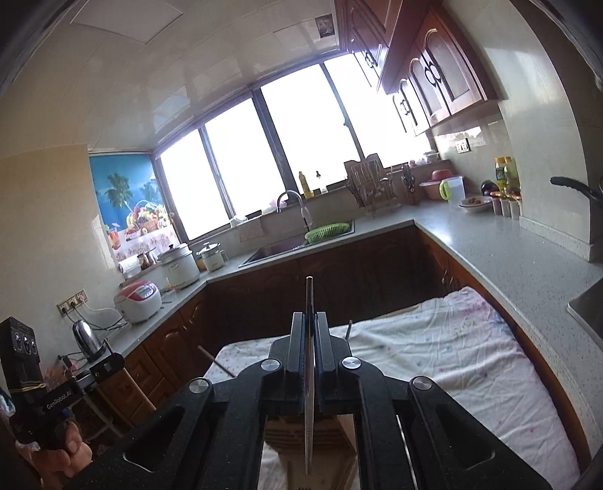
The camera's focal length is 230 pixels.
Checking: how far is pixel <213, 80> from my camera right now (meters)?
The depth is 1.370m.
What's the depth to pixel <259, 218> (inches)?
Approximately 74.3in.
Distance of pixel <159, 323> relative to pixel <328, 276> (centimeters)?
About 102.3cm, straight-line.
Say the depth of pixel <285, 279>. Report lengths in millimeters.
Around 1417mm.
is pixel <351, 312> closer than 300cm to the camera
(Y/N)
Y
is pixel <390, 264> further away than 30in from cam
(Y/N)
Y
